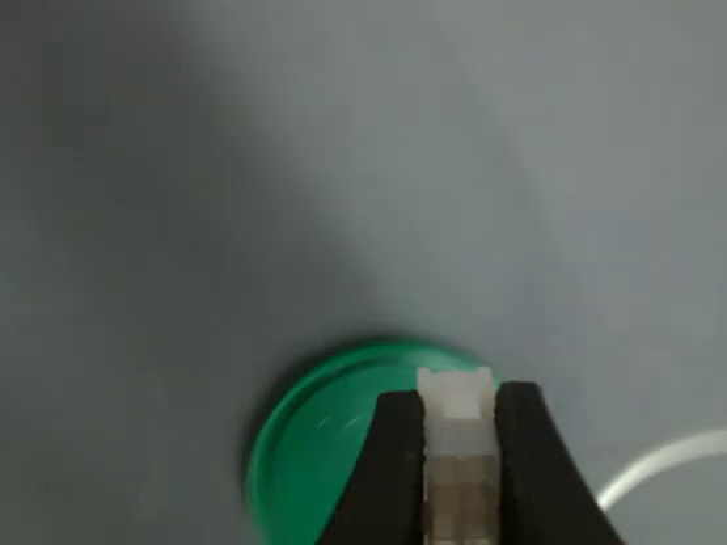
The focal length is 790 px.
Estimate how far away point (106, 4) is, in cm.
19.5
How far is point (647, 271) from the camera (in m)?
0.23
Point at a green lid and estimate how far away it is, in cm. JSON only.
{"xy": [321, 440], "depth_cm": 22.5}
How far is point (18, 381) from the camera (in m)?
0.21
